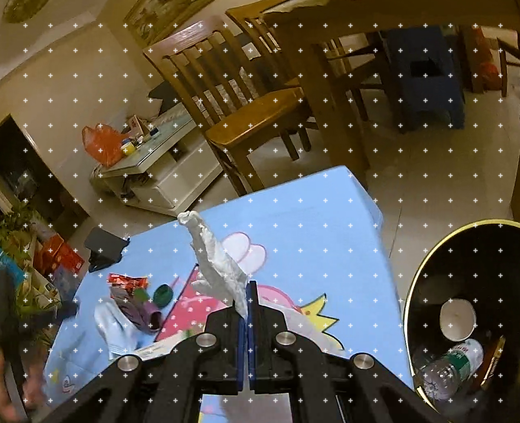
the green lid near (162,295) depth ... 0.31 metres.
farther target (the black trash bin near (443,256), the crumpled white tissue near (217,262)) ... The black trash bin.
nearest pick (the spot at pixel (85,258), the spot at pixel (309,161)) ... The spot at pixel (309,161).
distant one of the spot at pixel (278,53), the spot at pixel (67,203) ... The spot at pixel (67,203).
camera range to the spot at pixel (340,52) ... 1.34 metres.
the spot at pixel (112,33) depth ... 2.61 metres.
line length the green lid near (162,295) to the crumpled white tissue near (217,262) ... 0.25 metres.
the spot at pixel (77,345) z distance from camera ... 0.32 metres.
